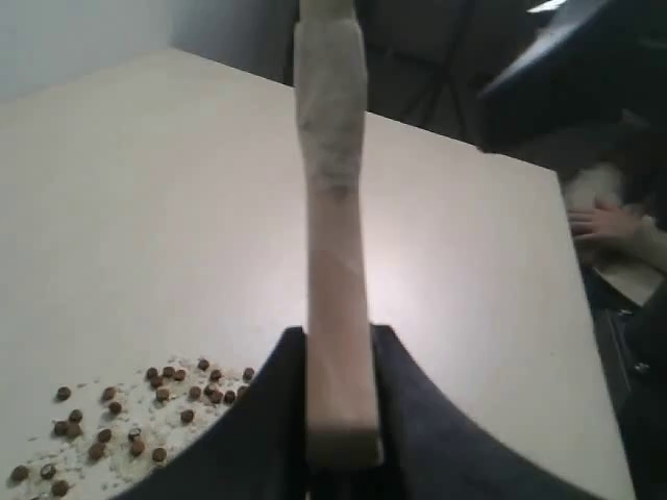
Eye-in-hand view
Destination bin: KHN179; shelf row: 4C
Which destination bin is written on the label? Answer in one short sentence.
The destination bin is KHN179.
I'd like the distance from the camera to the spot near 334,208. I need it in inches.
3.9
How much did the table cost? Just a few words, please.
Can't tell from the photo.
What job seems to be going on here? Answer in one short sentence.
It looks like a mess of small brown bits on the table is being cleaned up, though the photo doesn't make it certain.
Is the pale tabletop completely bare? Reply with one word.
No
